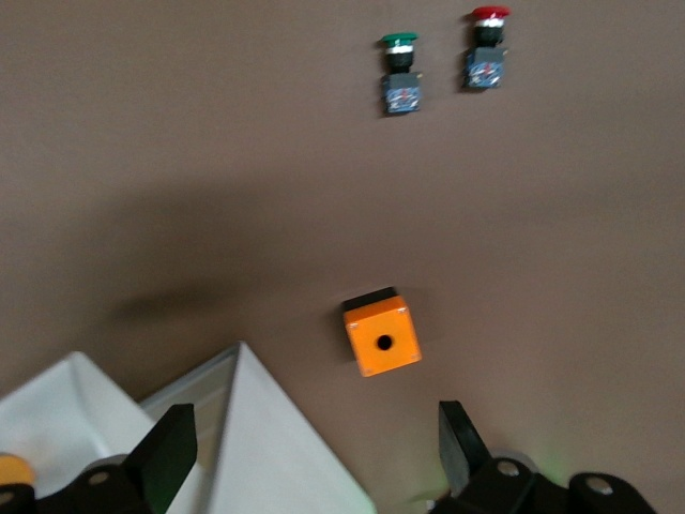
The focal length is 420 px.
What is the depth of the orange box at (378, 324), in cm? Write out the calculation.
Actual span ≈ 9.8 cm
Edge pixels: (369, 293), (393, 369)
Span in pixels = √((393 − 369)² + (369 − 293)²) = 80 px
Depth = focal length × actual span ÷ span in pixels = 420 × 9.8 ÷ 80 = 51.5 cm
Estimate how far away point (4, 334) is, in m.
0.508
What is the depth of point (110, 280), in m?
0.501
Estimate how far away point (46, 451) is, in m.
0.311
